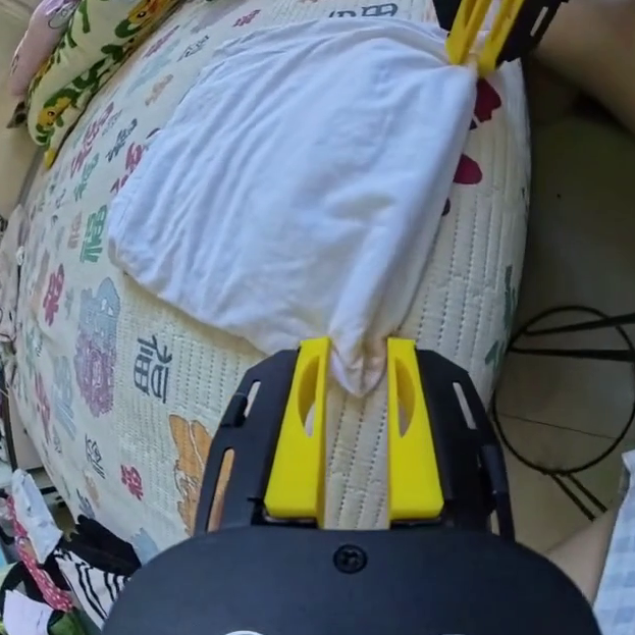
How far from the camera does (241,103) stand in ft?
0.891

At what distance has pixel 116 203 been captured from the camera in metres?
0.316

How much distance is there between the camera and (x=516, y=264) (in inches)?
8.11

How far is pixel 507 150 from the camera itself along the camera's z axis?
0.628ft

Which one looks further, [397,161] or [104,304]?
[104,304]

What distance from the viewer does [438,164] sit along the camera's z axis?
0.588 feet

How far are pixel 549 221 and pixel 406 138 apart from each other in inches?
25.09

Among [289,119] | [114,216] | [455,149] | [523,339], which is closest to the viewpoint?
[455,149]

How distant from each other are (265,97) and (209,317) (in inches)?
9.32

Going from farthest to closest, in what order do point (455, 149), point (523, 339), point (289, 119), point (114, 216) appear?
1. point (523, 339)
2. point (114, 216)
3. point (289, 119)
4. point (455, 149)

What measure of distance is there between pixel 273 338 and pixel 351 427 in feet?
0.296

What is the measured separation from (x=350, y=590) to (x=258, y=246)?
0.758ft

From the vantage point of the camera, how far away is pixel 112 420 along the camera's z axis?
1.120 feet

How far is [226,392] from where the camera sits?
0.252m

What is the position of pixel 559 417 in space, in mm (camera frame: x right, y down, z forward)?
(595, 246, 519)

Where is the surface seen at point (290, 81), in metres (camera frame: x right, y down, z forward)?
(-0.036, -0.248, 0.244)

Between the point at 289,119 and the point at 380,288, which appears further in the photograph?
the point at 289,119

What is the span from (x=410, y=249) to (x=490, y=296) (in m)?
0.077

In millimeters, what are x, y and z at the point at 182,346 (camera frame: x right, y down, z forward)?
(-139, 28, 279)

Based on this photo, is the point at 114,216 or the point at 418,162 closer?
the point at 418,162

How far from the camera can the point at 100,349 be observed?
36.0 cm

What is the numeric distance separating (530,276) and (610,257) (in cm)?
24.7

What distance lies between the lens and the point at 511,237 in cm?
19.9
